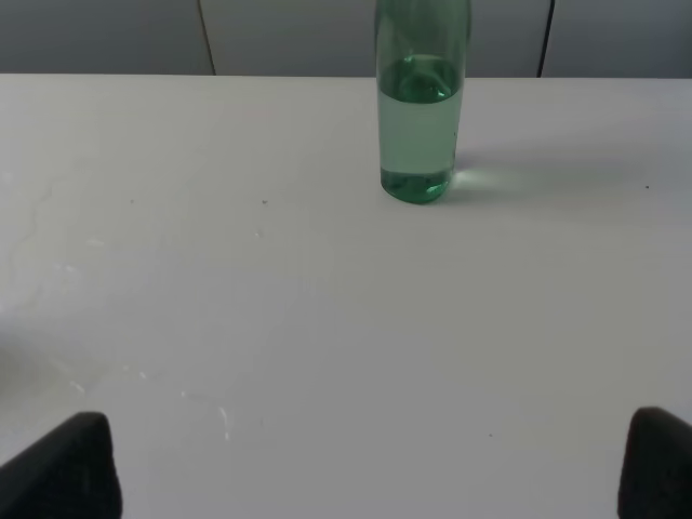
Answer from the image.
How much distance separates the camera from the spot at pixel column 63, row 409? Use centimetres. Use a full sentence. The camera is separated from the spot at pixel column 63, row 409 by 38.6 centimetres.
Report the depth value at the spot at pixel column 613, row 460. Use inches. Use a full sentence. The spot at pixel column 613, row 460 appears at a camera distance of 14.1 inches.
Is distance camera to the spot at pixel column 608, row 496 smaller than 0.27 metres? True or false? False.
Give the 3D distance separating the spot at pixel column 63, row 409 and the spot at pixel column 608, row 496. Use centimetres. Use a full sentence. As the crow flies, the spot at pixel column 63, row 409 to the spot at pixel column 608, row 496 is 30.5 centimetres.
